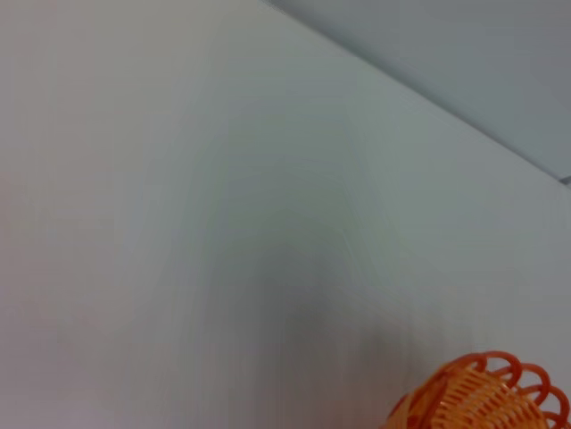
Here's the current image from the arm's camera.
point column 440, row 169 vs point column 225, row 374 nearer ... Point column 225, row 374
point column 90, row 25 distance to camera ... 11 in
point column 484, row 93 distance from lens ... 17 in
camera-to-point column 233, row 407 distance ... 10 in
